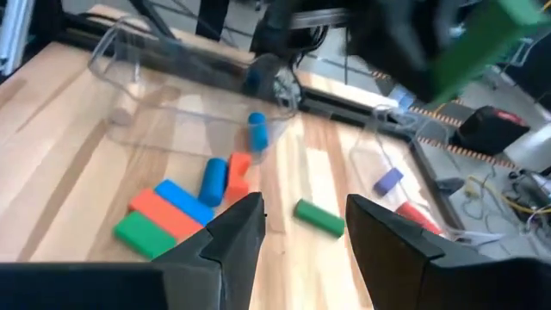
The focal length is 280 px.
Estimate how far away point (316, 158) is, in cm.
50.2
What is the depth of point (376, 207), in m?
0.089
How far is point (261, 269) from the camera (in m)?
0.328
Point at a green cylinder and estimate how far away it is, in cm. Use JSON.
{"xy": [318, 218], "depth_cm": 39.3}
